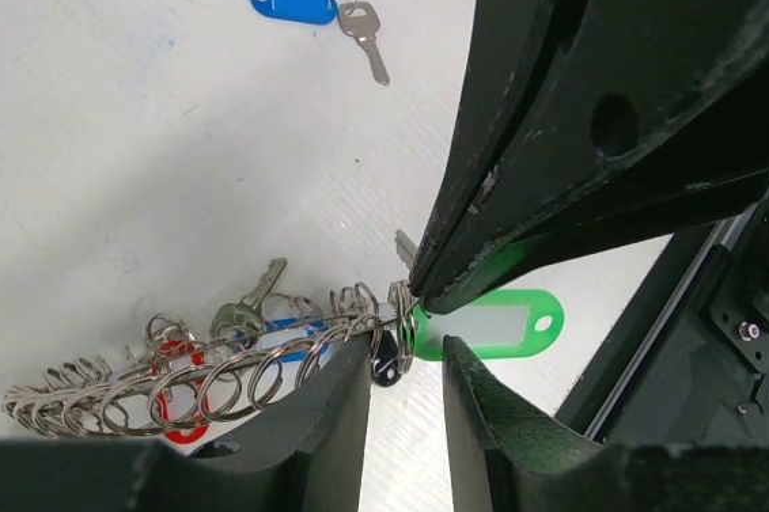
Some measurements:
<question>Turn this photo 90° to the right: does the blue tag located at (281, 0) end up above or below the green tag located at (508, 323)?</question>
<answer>Above</answer>
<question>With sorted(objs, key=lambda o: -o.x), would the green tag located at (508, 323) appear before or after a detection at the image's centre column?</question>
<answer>Before</answer>
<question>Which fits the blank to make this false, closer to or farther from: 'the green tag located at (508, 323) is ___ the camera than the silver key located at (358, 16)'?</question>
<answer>Farther from</answer>
